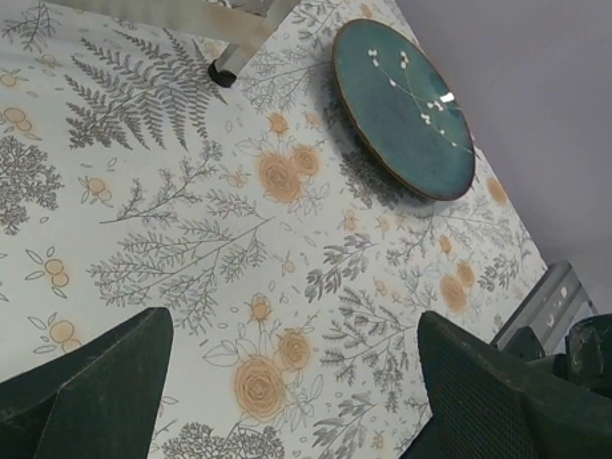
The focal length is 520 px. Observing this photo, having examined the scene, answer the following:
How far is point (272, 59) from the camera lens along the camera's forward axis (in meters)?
0.49

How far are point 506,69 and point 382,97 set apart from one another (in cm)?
21.8

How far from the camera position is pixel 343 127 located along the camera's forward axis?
1.691ft

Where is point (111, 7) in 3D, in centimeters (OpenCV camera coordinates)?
(-11.5, -13.1, 31.2)

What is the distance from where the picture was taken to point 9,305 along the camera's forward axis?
26.1 cm

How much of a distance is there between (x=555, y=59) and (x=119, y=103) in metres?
0.53

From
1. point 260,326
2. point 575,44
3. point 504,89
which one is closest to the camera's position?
point 260,326

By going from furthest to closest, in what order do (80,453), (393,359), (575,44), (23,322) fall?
(575,44)
(393,359)
(23,322)
(80,453)

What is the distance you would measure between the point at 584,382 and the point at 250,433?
27.9 centimetres

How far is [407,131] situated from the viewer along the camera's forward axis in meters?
0.57

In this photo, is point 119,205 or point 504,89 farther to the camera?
point 504,89

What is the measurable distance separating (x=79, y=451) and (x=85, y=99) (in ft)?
0.99

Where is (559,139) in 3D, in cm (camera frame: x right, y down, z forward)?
(32.2, -11.4, 67.2)

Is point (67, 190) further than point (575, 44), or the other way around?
point (575, 44)

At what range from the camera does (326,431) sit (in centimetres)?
35.5

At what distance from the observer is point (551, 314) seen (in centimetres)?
64.0

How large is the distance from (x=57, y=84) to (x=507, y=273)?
0.50 m

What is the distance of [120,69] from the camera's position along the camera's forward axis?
1.211ft

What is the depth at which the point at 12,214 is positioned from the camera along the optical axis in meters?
0.28

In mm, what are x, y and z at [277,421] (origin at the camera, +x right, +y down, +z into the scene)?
(-19, 125, 334)

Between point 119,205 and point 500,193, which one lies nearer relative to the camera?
point 119,205

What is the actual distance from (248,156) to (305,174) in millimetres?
59

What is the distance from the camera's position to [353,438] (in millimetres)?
368
